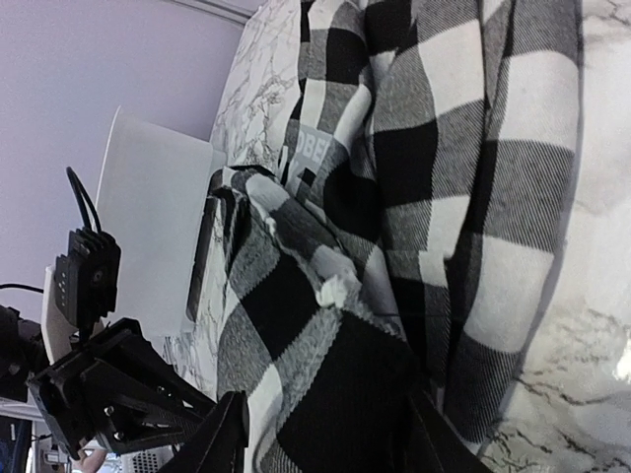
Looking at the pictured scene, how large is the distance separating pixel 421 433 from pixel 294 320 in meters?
0.060

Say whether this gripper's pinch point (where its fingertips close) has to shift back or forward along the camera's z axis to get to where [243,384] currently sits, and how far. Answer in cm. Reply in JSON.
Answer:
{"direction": "forward", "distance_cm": 3.0}

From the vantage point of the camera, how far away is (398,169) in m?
0.152

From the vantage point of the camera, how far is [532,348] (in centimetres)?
9.7

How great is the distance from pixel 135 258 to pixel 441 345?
421 millimetres

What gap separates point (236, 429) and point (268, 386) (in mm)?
27

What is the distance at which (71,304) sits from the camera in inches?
5.98

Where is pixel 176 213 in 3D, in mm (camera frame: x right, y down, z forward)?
(-180, -29, 446)

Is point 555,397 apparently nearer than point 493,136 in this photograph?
Yes

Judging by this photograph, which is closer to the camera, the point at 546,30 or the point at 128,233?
the point at 546,30

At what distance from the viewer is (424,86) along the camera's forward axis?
0.465ft

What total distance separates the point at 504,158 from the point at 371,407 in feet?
0.306

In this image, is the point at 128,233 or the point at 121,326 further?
the point at 128,233

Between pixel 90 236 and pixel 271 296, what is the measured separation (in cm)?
10.9

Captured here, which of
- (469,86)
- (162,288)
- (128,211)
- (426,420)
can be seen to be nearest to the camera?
(426,420)

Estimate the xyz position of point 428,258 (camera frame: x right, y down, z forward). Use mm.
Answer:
(44, 9, 119)

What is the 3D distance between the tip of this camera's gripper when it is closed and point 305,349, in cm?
1.9

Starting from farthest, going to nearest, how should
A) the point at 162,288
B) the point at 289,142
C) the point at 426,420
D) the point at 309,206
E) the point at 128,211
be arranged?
the point at 162,288 → the point at 128,211 → the point at 289,142 → the point at 309,206 → the point at 426,420

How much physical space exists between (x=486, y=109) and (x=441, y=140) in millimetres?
26

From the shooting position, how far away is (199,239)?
0.522m

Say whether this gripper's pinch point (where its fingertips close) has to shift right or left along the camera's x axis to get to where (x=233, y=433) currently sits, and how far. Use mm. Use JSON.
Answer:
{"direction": "left", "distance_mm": 22}

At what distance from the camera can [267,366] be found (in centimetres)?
11.8

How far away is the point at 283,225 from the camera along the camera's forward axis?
14.9 cm

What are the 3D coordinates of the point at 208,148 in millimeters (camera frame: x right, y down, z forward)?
(-141, -122, 460)

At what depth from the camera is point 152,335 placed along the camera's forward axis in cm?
45.6

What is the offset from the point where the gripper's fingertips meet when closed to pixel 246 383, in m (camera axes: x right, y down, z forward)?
(-0.025, 0.006, 0.029)

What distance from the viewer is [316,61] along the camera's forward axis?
209mm
